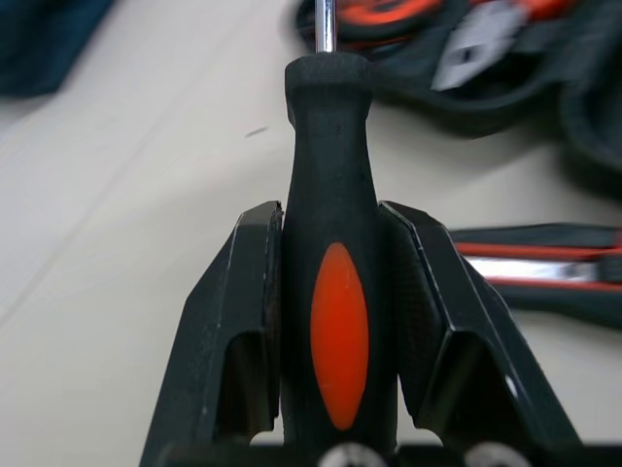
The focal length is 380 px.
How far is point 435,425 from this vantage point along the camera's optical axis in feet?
0.208

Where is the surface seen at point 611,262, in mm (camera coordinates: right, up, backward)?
(114, -11, -142)

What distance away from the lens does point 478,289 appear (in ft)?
0.200

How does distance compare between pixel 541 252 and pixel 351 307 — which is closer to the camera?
pixel 351 307

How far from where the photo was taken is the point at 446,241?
6.9 centimetres

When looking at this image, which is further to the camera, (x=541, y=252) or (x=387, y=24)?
(x=387, y=24)

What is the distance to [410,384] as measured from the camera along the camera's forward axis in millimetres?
65

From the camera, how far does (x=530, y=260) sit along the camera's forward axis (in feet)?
0.505

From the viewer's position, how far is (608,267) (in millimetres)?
142

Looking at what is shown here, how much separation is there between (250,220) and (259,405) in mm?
35

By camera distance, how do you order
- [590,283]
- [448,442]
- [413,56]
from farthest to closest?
[413,56]
[590,283]
[448,442]

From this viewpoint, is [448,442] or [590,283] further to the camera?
[590,283]

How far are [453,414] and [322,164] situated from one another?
5.2 centimetres

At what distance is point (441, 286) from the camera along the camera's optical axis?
0.060 m

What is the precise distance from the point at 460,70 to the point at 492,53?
0.69 inches

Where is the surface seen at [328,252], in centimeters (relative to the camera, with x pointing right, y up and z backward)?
(0.3, -0.4, -7.1)

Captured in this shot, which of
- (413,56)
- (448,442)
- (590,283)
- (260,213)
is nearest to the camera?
(448,442)

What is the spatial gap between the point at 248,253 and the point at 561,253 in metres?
0.138

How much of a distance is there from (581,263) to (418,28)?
16.0cm

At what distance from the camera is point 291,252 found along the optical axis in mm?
74

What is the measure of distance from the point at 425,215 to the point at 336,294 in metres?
0.027

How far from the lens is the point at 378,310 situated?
0.069 m

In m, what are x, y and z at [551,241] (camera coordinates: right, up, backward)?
(0.098, -0.004, -0.153)
